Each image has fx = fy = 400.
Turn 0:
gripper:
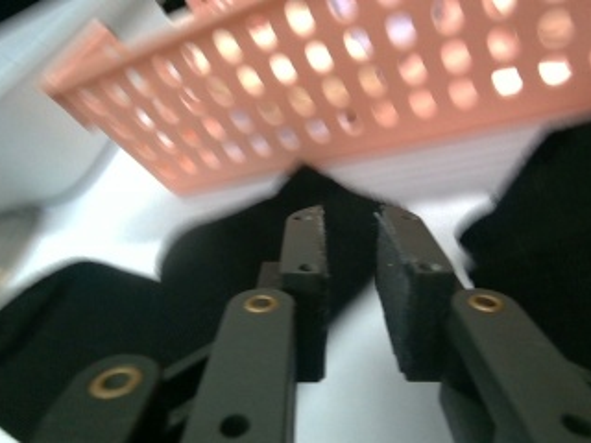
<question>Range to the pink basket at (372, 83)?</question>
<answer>It's 0.148 m away.</answer>
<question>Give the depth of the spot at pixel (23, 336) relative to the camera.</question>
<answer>Looks like 0.205 m.</answer>
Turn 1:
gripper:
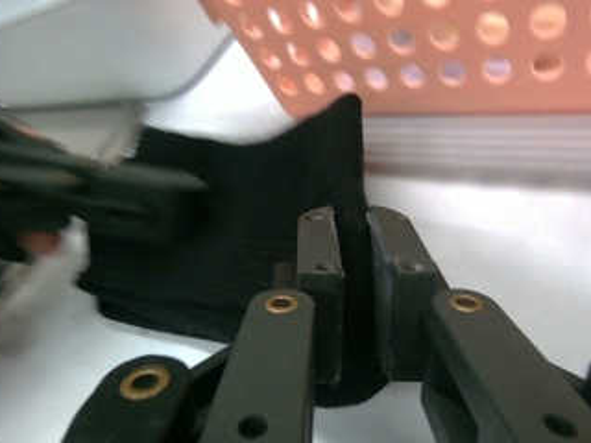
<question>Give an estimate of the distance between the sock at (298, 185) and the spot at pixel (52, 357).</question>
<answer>~0.138 m</answer>
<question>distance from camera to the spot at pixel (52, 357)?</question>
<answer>0.183 m.</answer>
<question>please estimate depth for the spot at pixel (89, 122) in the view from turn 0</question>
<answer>Approximately 0.195 m.</answer>
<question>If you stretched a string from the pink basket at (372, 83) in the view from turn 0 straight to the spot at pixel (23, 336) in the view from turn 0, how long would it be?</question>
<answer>0.204 m</answer>
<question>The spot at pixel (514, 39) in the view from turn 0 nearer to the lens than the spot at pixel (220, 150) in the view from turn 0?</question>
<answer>Yes.</answer>
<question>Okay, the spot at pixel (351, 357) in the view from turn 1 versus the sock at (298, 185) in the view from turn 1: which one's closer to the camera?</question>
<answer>Going with the spot at pixel (351, 357) in the view from turn 1.</answer>
